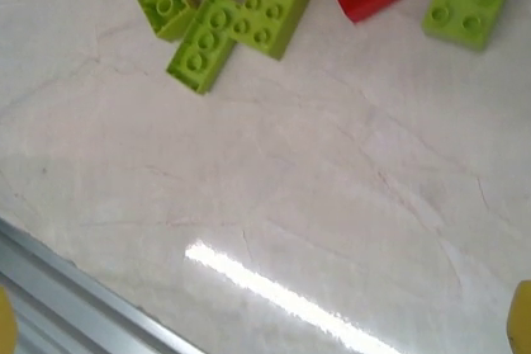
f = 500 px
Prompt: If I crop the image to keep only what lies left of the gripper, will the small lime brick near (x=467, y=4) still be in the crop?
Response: no

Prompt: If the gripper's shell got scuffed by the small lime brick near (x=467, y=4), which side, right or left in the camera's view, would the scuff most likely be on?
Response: right

